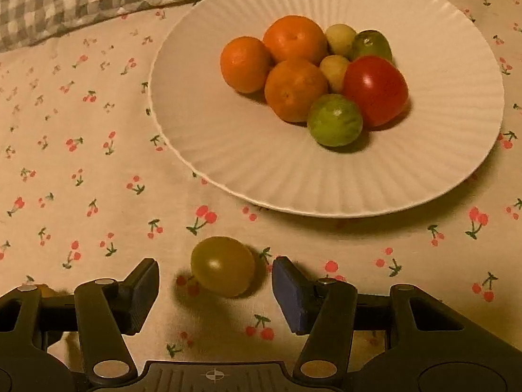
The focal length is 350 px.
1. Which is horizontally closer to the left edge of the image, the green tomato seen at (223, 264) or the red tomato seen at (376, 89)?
The green tomato.
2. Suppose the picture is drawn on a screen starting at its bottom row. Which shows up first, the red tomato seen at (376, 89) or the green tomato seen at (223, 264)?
The green tomato.
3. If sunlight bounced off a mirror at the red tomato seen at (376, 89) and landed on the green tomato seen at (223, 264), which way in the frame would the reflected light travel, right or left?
Left.
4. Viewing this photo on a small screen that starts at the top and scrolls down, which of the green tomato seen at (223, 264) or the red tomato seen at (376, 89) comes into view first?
The red tomato.
